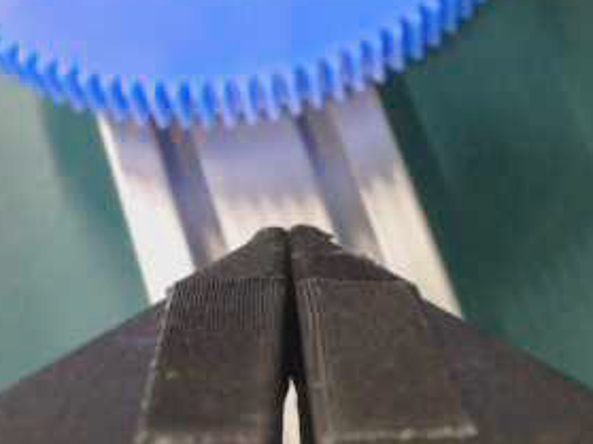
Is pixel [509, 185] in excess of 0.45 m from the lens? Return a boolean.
false
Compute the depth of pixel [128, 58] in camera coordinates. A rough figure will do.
0.27 m
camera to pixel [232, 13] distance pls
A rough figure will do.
0.28 m
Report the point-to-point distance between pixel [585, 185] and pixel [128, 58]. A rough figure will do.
0.11 m
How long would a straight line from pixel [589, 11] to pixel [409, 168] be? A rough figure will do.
0.06 m
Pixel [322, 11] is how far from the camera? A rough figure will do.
0.28 m
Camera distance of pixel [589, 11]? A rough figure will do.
0.33 m
